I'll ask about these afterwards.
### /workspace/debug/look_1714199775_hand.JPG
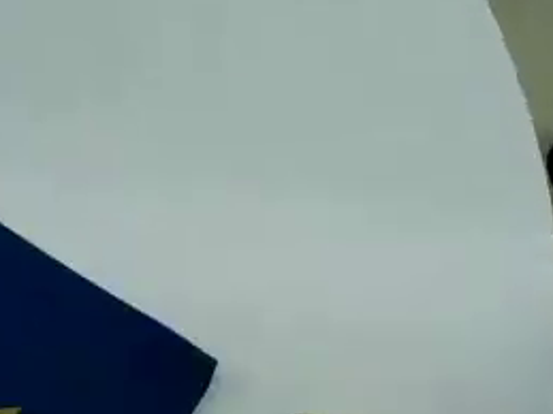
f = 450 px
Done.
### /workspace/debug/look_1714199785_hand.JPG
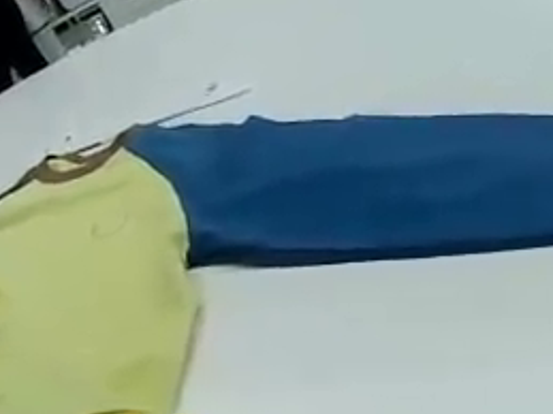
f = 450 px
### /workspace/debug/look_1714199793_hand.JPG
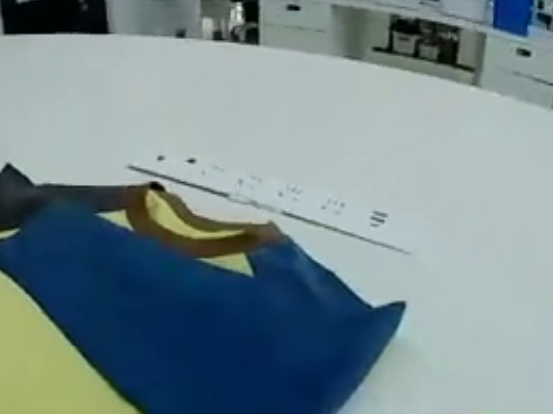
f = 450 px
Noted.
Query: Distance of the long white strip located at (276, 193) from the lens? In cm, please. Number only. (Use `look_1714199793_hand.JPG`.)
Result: 42.2
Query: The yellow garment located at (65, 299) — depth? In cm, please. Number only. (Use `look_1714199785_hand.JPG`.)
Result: 26.4
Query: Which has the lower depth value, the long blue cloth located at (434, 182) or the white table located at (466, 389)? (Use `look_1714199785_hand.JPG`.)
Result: white table
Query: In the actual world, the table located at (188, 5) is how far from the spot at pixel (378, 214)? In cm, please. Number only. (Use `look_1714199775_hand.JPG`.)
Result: 12.3
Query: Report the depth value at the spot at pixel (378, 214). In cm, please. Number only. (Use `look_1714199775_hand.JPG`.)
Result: 15.8
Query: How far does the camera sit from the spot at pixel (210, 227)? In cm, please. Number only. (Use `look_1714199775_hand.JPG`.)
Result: 14.7
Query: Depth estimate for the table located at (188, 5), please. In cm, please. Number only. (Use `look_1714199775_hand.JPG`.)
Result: 18.8
